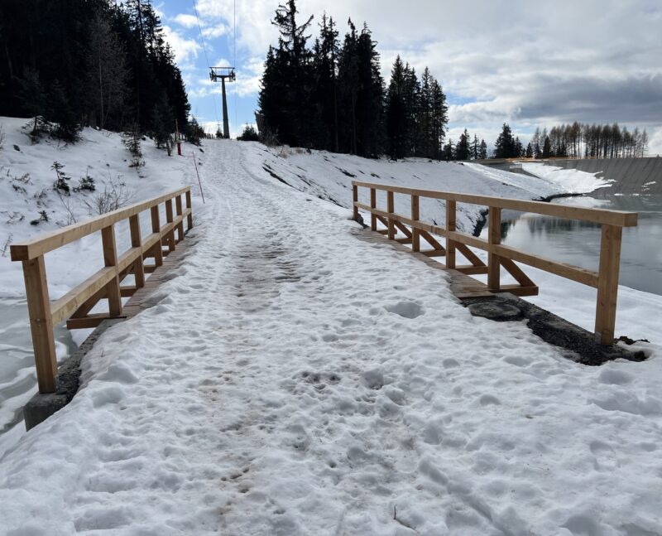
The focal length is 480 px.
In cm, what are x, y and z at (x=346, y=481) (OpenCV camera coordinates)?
(8, 114, 253)

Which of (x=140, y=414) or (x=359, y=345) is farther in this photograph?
(x=359, y=345)

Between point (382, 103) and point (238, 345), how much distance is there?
59915 millimetres

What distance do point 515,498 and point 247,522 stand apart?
1294 millimetres

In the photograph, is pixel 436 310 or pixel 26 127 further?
pixel 26 127

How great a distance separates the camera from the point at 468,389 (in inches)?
131

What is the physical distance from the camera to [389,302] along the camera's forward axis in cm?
519

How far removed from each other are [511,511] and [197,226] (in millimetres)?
10925

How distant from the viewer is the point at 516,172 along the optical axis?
223 ft

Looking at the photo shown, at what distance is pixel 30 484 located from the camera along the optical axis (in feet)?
7.82

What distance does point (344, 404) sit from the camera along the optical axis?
10.8ft

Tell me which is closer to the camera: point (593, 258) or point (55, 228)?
point (55, 228)

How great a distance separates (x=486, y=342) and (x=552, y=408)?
43.5 inches

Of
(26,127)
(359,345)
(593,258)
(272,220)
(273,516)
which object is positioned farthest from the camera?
(26,127)

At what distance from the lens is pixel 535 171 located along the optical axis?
6938 centimetres

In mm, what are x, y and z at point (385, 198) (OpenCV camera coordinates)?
(3640, -4669, 31984)

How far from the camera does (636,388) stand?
3.18 metres

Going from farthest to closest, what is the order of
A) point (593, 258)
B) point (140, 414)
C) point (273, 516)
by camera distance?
1. point (593, 258)
2. point (140, 414)
3. point (273, 516)

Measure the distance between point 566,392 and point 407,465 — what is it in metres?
1.30

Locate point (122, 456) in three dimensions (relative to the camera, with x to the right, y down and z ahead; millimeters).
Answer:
(-1193, 1077, 2719)

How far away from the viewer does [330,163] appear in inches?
1478

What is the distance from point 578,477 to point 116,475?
7.87 feet

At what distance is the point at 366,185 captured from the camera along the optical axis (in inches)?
404
